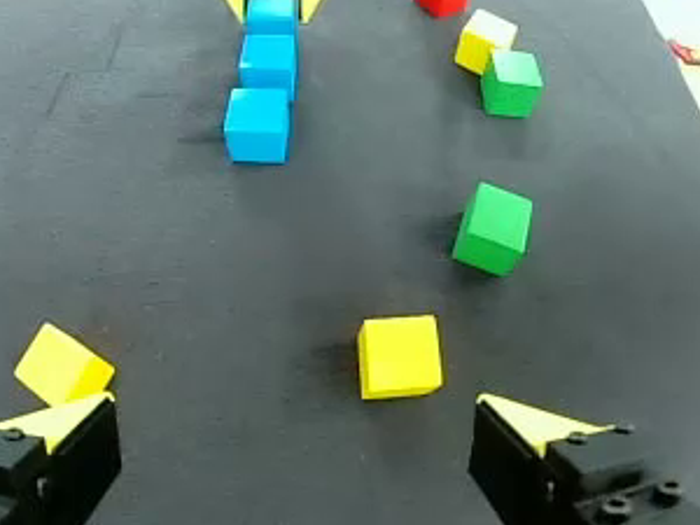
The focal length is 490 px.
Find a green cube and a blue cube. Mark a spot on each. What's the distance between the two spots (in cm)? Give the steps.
Green cube: at (495, 222), depth ≈ 21.9 cm
Blue cube: at (257, 117), depth ≈ 25.2 cm
Difference in the image plane ≈ 12.7 cm
Depth difference = 25.2 − 21.9 = 3.3 cm
Distance = √(difference in the image plane² + depth difference²) = √(12.7² + 3.3²) = 13.1 cm
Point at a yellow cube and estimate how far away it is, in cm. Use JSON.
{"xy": [397, 346], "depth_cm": 19.4}
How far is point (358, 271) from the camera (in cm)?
24.1
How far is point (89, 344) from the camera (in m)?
0.23
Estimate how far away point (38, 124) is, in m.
0.30
